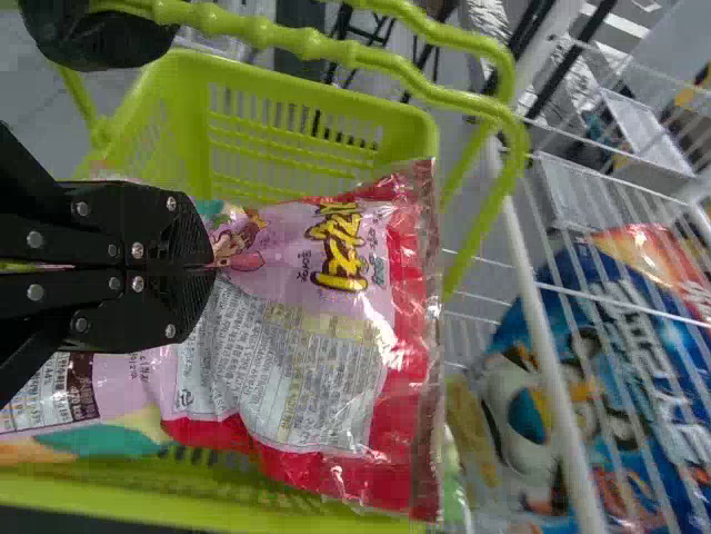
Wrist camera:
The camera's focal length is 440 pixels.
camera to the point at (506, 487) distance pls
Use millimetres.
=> 421
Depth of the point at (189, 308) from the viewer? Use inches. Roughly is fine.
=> 6
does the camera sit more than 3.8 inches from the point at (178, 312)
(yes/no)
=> Yes
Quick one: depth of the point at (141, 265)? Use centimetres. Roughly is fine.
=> 13
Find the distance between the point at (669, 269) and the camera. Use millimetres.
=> 401
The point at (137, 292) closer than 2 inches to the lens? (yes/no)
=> No
